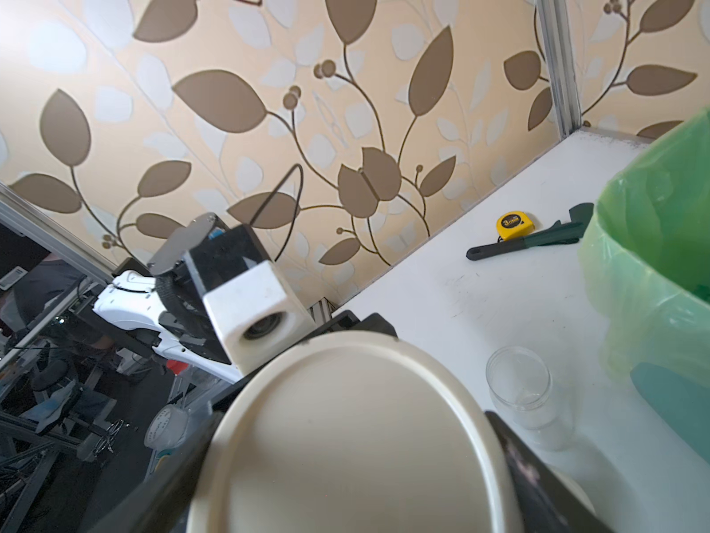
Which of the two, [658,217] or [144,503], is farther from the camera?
[658,217]

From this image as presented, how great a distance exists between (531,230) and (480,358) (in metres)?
0.254

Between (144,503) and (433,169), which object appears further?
(433,169)

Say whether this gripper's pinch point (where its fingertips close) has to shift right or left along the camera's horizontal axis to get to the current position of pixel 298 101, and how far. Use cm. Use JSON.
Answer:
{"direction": "left", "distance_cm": 11.0}

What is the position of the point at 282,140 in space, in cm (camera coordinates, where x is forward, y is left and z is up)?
(60.7, 15.0, 24.3)

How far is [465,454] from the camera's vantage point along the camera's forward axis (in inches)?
3.20

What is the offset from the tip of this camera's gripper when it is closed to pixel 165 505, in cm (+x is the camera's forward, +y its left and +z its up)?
(-2.8, 4.2, -0.2)

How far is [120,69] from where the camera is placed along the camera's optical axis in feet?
1.636

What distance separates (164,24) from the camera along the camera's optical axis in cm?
48.3

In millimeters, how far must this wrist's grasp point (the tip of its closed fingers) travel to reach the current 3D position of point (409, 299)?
559

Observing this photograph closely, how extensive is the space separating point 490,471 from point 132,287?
42.3cm

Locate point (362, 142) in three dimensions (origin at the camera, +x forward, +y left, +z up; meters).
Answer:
(0.644, -0.016, 0.251)

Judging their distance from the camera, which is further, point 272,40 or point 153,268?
point 272,40

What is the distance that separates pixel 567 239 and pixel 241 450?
596 millimetres

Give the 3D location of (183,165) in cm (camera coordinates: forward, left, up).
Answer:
(59.1, 34.7, 19.2)

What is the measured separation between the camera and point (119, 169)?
22.51 inches

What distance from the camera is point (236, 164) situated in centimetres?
61.1

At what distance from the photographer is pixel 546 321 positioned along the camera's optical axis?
0.462 metres

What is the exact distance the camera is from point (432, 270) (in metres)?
0.659

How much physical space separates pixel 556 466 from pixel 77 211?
2.934 feet

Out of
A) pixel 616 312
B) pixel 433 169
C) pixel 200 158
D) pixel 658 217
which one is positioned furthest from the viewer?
pixel 433 169

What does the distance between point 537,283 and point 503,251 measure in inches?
3.56

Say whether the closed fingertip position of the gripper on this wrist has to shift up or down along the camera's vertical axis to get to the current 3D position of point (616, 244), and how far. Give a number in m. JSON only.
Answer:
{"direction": "up", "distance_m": 0.063}

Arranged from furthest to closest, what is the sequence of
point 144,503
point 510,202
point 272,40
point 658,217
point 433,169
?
point 433,169 → point 510,202 → point 272,40 → point 658,217 → point 144,503

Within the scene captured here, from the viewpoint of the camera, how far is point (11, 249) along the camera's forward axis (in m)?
0.678

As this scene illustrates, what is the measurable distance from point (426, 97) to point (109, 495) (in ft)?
10.651

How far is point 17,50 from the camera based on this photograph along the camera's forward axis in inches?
18.18
